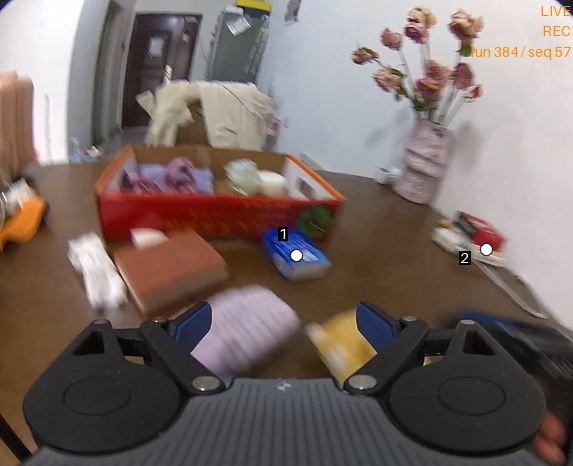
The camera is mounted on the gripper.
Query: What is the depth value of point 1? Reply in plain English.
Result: About 310 millimetres from the camera.
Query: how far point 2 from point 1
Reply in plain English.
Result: About 462 millimetres apart.
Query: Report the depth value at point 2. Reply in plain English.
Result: Approximately 471 millimetres.
